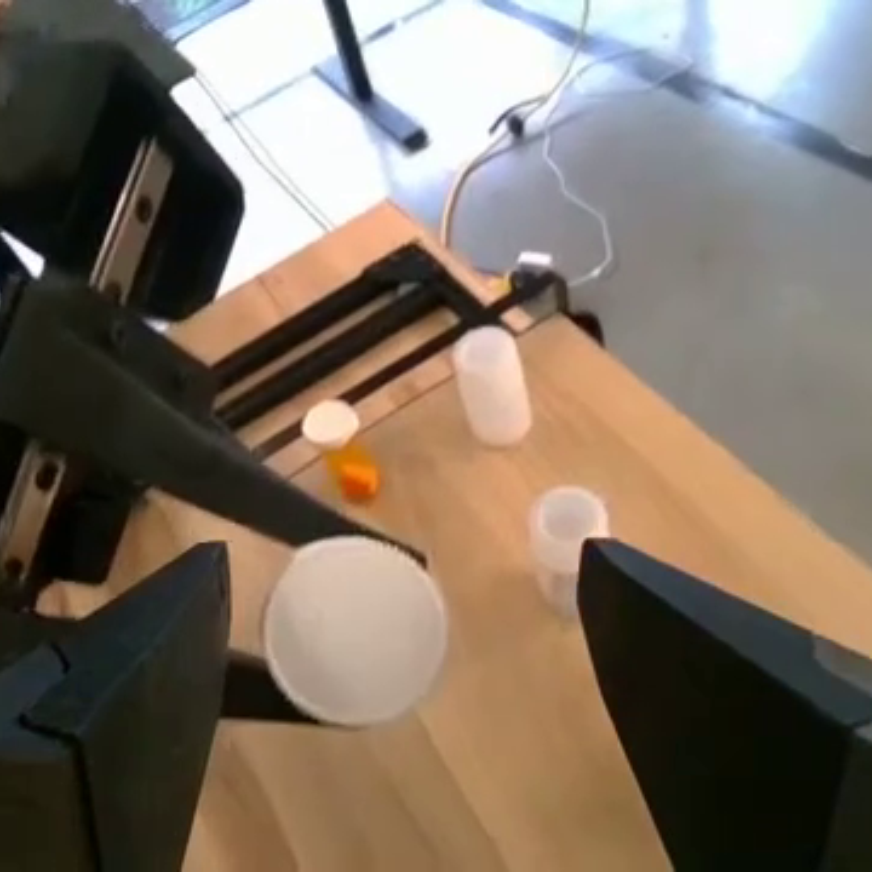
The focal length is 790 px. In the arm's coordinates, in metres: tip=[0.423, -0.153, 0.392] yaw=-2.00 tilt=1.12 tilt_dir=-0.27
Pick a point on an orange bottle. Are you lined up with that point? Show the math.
Orange bottle: pixel (330, 427)
Where the gripper would land, going straight down: (433, 601)
Error right in the image ≈ -0.074 m
Error up in the image ≈ 0.203 m
Image right, in the arm's axes = (cos(yaw), sin(yaw)) = (cos(-2.00), sin(-2.00)) = (-0.416, -0.909)
Image up, in the arm's axes = (-sin(yaw), cos(yaw)) = (0.909, -0.416)
Move = error right · image right + error up · image up = -0.074 · (-0.416, -0.909) + 0.203 · (0.909, -0.416) = (0.215, -0.017) m
Target = tip + move = (0.423, -0.153) + (0.215, -0.017) = (0.638, -0.170) m
Distance to move = √(0.215² + (-0.017)²) = 0.216 m
Lined up (within 0.02 m)? 0.216 ≥ 0.02, so no
